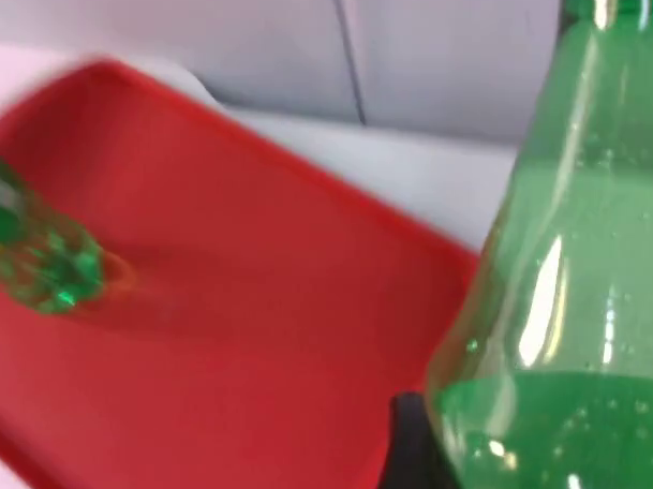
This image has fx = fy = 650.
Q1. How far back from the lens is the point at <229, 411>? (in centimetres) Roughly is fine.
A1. about 39 cm

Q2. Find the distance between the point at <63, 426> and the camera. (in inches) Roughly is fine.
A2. about 16 in

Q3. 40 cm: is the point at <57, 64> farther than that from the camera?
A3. yes

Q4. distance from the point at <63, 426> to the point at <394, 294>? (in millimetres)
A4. about 220 mm

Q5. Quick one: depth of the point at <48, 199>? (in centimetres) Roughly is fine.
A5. about 48 cm

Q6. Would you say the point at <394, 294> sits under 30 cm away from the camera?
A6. no

